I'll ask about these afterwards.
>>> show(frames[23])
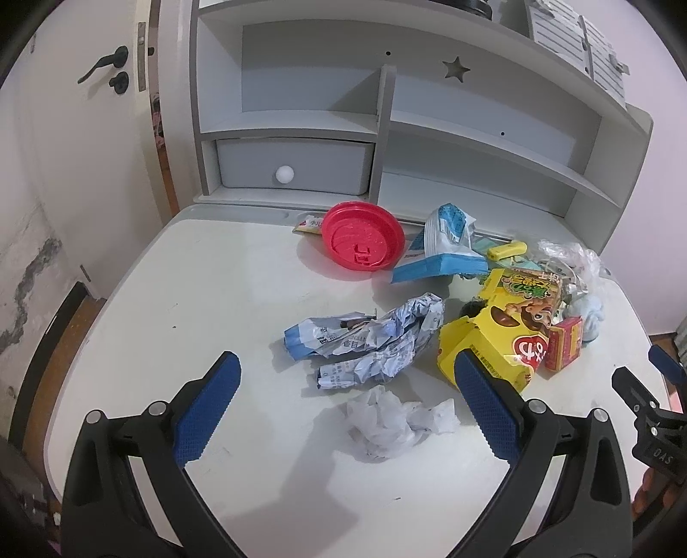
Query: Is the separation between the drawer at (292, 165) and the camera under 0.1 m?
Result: no
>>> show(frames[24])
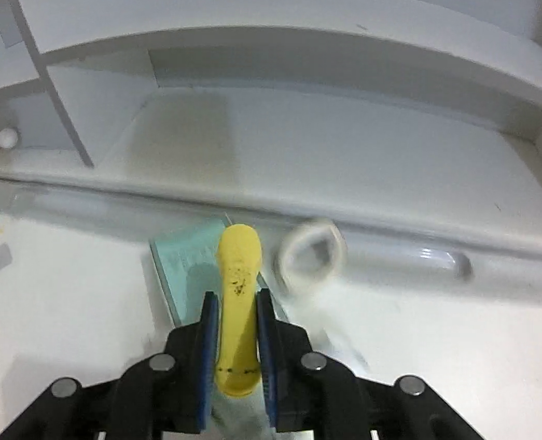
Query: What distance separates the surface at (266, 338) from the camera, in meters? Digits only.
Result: 0.094
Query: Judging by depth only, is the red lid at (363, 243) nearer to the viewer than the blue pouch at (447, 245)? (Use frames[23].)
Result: no
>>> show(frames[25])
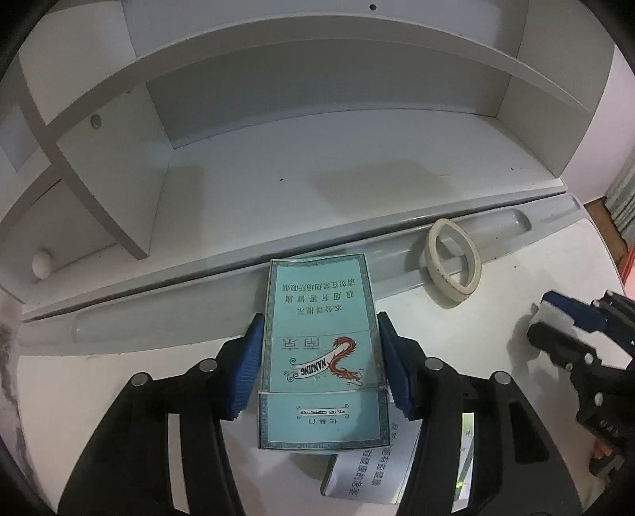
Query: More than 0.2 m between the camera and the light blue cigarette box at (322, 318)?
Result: no
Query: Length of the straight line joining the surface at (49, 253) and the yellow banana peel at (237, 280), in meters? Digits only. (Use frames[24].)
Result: 0.178
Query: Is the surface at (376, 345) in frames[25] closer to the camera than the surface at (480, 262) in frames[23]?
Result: yes
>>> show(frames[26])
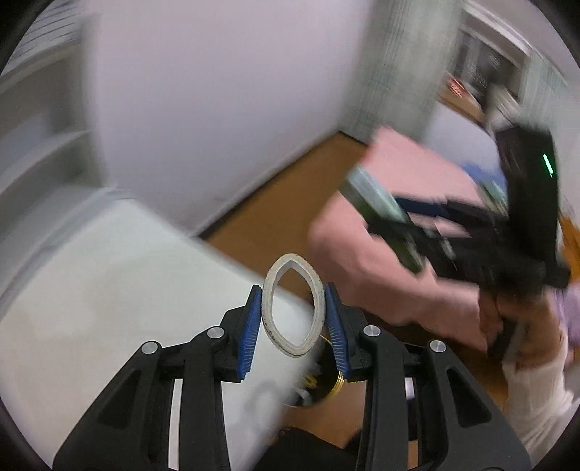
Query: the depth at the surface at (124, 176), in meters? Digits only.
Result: 0.597
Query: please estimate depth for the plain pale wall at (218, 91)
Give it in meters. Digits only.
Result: 0.757
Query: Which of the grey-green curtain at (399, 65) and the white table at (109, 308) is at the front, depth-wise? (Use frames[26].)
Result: white table
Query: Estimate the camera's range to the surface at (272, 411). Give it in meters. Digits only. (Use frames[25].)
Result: 0.091
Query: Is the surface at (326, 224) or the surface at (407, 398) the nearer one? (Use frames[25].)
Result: surface at (407, 398)
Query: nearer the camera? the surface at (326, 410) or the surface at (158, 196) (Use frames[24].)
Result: surface at (326, 410)
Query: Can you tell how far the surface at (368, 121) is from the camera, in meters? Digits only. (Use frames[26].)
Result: 2.397
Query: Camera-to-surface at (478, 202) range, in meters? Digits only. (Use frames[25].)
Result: 0.168
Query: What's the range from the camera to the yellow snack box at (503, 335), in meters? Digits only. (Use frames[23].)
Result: 0.145
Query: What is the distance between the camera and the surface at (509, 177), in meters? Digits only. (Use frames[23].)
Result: 0.431
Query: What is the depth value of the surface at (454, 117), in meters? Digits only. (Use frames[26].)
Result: 1.798
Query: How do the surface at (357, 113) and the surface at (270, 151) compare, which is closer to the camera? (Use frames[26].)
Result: surface at (270, 151)
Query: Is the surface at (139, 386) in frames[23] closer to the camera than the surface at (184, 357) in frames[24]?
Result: no
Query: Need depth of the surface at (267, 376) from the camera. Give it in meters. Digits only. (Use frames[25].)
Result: 0.102
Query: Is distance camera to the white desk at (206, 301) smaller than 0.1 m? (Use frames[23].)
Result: no
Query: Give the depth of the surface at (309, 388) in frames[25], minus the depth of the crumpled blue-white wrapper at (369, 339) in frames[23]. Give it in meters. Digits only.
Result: -0.081
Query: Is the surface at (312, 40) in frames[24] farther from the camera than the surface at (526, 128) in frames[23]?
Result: no
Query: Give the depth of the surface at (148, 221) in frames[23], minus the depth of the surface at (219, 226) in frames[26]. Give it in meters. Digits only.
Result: -0.803
